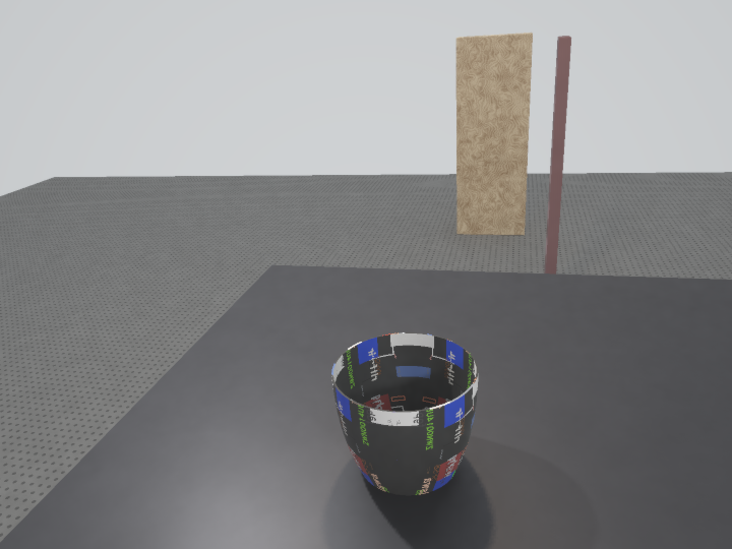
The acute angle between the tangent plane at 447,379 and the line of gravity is 7°.
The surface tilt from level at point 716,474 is 0°.
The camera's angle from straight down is 67°.
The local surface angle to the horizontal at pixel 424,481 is 73°.
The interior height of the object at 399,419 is 12.7cm.
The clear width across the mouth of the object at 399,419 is 16.1cm.
